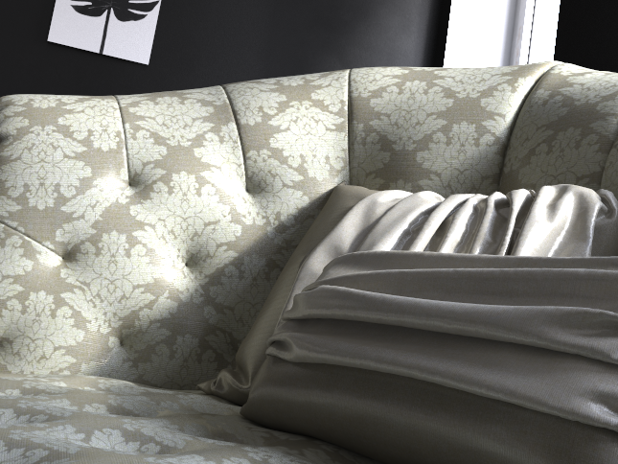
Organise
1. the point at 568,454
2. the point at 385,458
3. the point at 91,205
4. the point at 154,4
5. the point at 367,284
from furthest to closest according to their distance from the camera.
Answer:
1. the point at 154,4
2. the point at 91,205
3. the point at 367,284
4. the point at 385,458
5. the point at 568,454

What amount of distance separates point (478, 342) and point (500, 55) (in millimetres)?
3205

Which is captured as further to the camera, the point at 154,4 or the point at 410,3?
the point at 410,3

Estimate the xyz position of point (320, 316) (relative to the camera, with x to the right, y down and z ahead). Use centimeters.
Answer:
(1, 9, 93)

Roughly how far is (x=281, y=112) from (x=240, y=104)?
82 mm

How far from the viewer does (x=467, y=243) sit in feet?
3.97

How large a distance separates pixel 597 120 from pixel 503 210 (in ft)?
0.88

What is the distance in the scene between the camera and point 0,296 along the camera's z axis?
1377 mm

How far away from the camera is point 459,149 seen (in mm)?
1515

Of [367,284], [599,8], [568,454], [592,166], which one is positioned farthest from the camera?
[599,8]

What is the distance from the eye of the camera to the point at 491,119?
152cm

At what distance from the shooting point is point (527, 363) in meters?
0.71

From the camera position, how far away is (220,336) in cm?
148

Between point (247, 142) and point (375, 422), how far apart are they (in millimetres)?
857

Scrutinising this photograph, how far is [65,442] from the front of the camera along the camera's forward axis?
0.70 meters

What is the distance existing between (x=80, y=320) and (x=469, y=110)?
77 cm

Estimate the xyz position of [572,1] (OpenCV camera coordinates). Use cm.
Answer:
(85, -74, 284)

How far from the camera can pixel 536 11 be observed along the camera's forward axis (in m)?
3.72

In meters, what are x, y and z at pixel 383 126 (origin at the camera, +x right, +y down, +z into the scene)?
(0.14, -0.19, 1.58)

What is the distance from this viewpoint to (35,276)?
1.40 metres

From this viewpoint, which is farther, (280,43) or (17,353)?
(280,43)

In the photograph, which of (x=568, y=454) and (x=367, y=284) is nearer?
(x=568, y=454)

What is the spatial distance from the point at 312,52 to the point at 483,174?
2.22 metres
